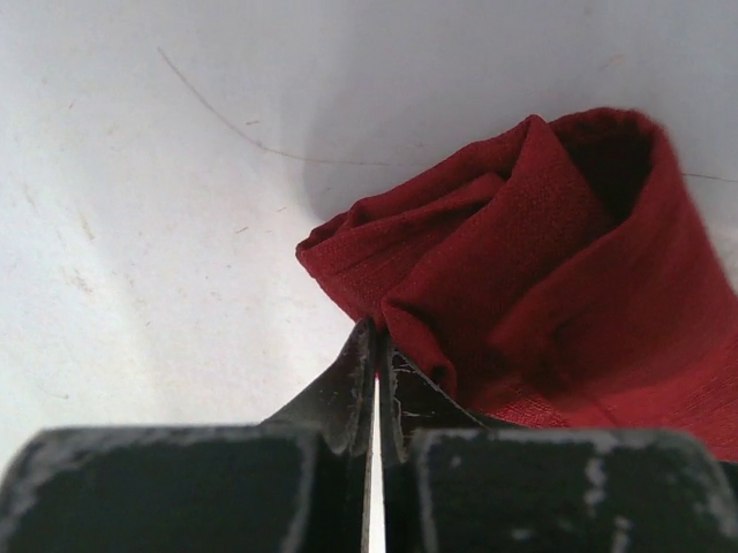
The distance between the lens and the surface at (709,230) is 13.8 centimeters.
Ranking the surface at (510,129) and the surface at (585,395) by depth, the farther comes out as the surface at (585,395).
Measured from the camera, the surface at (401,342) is 13.1 centimeters away.
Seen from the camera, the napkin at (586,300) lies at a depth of 13.6 centimeters.
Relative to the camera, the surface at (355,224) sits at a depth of 14.3 centimeters.
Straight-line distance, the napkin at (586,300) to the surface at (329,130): 8.6 centimeters.
